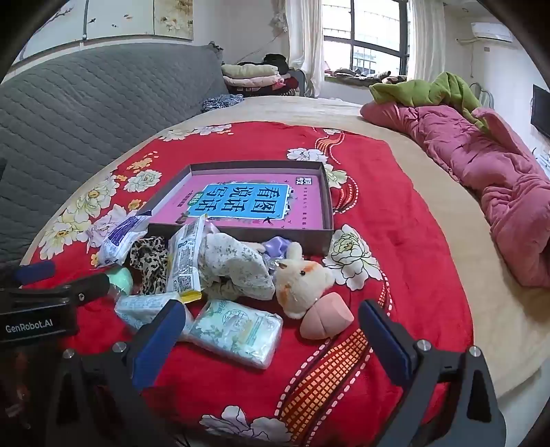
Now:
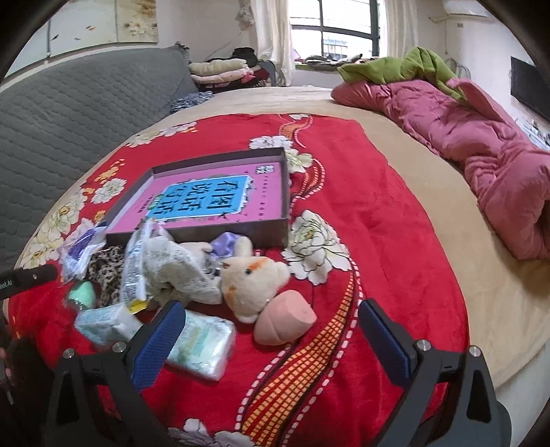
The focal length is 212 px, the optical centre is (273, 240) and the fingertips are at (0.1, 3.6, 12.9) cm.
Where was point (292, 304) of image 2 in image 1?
[337, 305]
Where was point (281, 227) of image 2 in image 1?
[324, 237]
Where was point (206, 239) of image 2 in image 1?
[256, 240]
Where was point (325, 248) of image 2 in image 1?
[362, 259]
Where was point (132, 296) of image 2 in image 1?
[186, 286]
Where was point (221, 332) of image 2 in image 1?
[272, 325]
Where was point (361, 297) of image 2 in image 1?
[391, 303]
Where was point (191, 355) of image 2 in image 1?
[244, 344]
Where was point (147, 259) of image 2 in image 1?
[207, 253]
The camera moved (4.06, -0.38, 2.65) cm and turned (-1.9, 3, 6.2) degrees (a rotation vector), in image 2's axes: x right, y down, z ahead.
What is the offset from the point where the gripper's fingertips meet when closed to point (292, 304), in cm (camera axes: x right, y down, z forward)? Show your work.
Same point in image 1: (337, 305)
Lens distortion: too large to triangulate
Depth by eye ≈ 16.3 cm
Right of the camera ≈ 1.6 cm
Down from the camera ≈ 5.1 cm
From the fingertips = (right, down, depth) - fingertips = (1.6, 5.1, 16.3) - (0.1, 3.6, 12.9) = (1.5, 1.5, 3.4) cm
Between the fingers? no
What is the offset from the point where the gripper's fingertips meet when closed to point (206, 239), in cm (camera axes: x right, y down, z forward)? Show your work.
Same point in image 1: (256, 240)
Lens distortion: too large to triangulate
Depth by eye ≈ 23.2 cm
Right of the camera ≈ -7.6 cm
Down from the camera ≈ -0.1 cm
From the fingertips = (right, down, depth) - fingertips = (-7.6, -0.1, 23.2) - (0.1, 3.6, 12.9) = (-7.7, -3.7, 10.3) cm
Between the fingers? no
